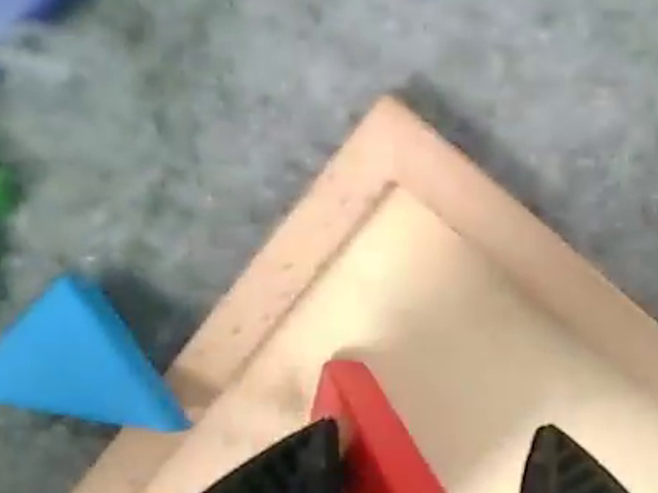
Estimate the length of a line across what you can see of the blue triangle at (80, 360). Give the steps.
True span ~ 2.3 cm
Opposite edges: (71, 415), (94, 285)
Span in the image = sqrt((94 - 71)**2 + (415 - 285)**2) = 132 px
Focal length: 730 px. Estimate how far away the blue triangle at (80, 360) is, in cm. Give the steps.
Distance = focal length * true span / span in the image = 730 * 2.3 / 132 = 12.7 cm
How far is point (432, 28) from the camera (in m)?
0.119
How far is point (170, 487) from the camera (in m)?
0.148
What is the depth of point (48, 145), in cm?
12.5
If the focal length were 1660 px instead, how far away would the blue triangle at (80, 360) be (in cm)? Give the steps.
Distance = focal length * true span / span in the image = 1660 * 2.3 / 132 = 28.9 cm
